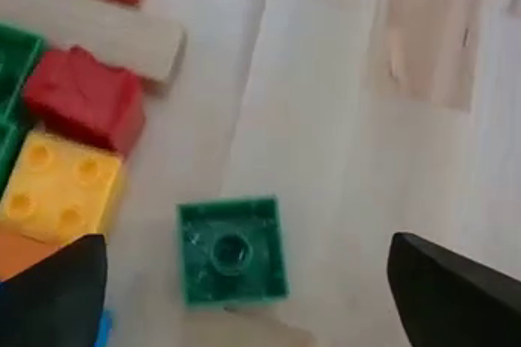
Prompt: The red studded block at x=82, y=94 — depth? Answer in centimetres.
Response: Approx. 15.1 centimetres.

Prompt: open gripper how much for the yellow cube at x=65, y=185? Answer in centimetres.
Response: Approx. 3.3 centimetres.

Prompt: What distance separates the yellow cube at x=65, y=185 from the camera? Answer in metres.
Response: Approx. 0.153 metres.

